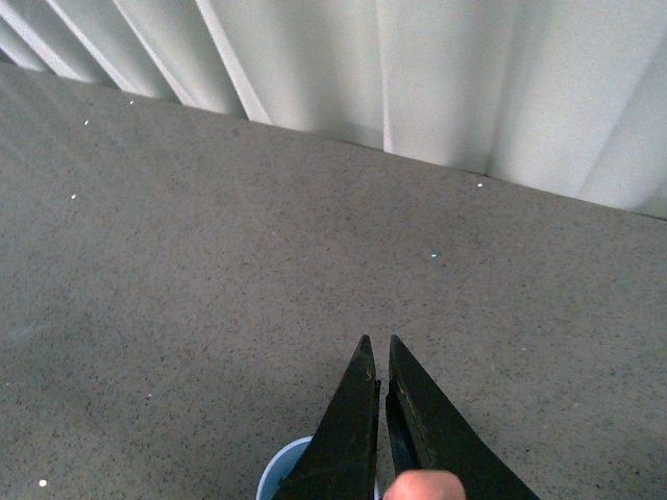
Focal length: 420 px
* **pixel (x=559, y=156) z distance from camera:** 15.9 inches.
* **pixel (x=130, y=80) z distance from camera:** 25.5 inches.
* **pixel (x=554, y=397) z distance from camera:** 13.6 inches.
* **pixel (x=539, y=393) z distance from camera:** 13.8 inches.
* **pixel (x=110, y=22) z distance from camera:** 21.3 inches.
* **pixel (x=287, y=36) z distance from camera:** 17.8 inches.
